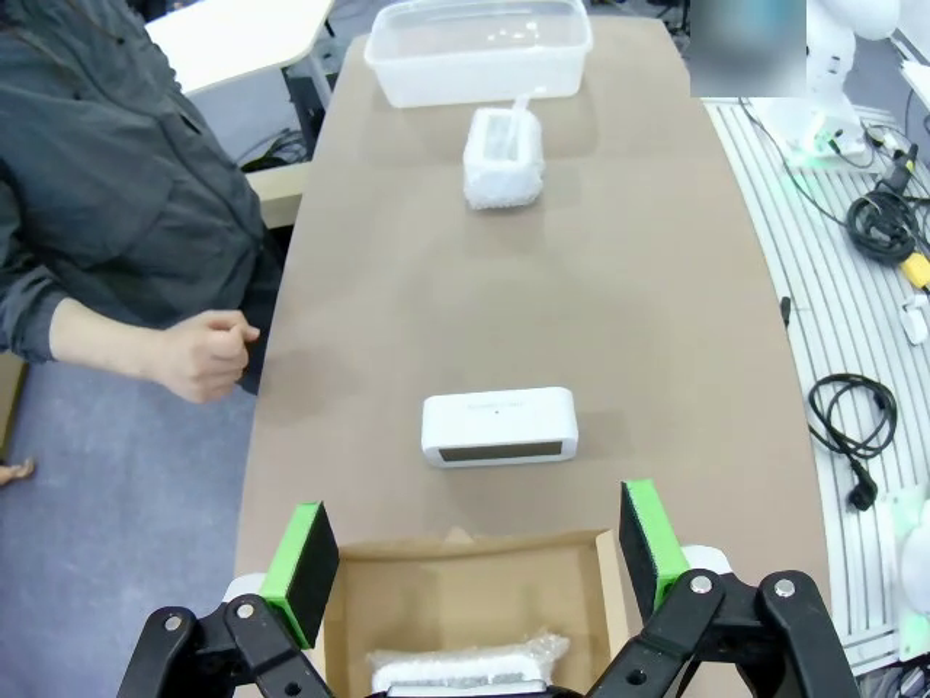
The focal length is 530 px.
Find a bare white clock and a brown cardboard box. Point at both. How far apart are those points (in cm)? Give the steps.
Bare white clock: at (497, 428), depth ≈ 44.2 cm
Brown cardboard box: at (371, 599), depth ≈ 45.6 cm
Offset across the image ≈ 20.4 cm
Depth offset = 45.6 − 44.2 = 1.4 cm
Distance = √(offset across the image² + depth offset²) = √(20.4² + 1.4²) = 20.4 cm
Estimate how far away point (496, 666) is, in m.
0.369
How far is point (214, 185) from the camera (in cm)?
68.8
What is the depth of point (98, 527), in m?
1.480
